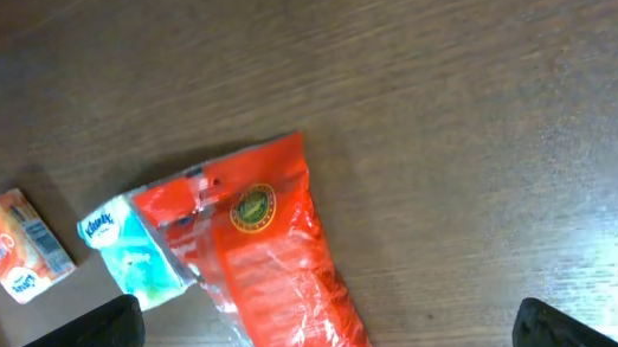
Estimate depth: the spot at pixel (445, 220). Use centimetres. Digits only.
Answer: 20.8
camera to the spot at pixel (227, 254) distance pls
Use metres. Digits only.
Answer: 0.213
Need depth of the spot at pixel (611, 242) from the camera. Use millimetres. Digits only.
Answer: 183
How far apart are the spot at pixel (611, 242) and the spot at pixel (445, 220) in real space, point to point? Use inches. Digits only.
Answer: 3.2
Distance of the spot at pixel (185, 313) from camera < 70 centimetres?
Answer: Yes.
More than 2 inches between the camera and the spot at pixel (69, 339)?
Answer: Yes.
